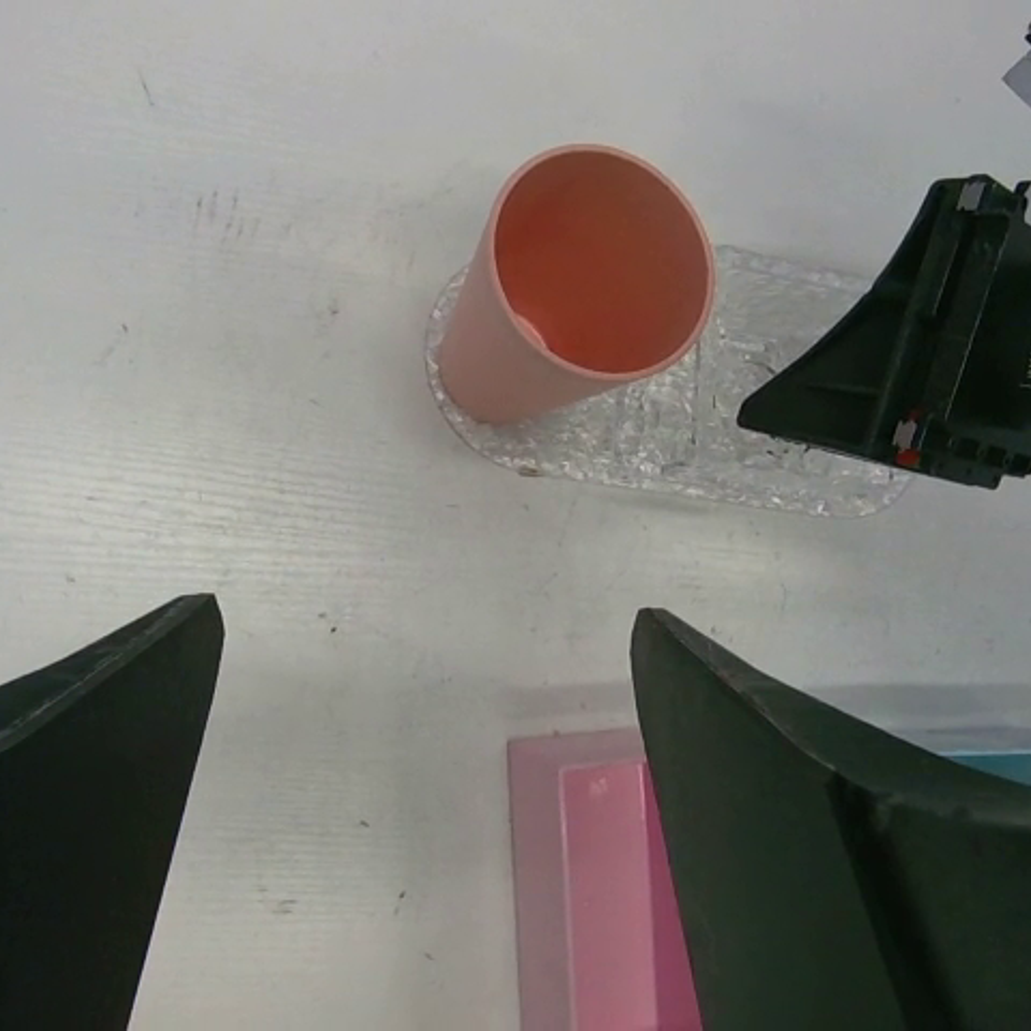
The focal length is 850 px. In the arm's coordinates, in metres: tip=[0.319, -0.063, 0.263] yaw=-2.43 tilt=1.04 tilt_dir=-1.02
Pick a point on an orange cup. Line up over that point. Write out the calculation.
Orange cup: at (587, 295)
Going straight down, the gripper lands at: (302, 632)
Error right in the picture ≈ 0.116 m
Error up in the picture ≈ 0.151 m
Picture right, in the arm's axes = (cos(yaw), sin(yaw)) = (cos(-2.43), sin(-2.43)) = (-0.757, -0.653)
Picture up, in the arm's axes = (-sin(yaw), cos(yaw)) = (0.653, -0.757)
Move = error right × picture right + error up × picture up = 0.116 × (-0.757, -0.653) + 0.151 × (0.653, -0.757) = (0.011, -0.190) m
Goal = tip + move = (0.319, -0.063) + (0.011, -0.190) = (0.330, -0.253) m
Distance to move = √(0.011² + (-0.190)²) = 0.190 m
Lined up already (within 0.02 m)? 0.190 ≥ 0.02, so no
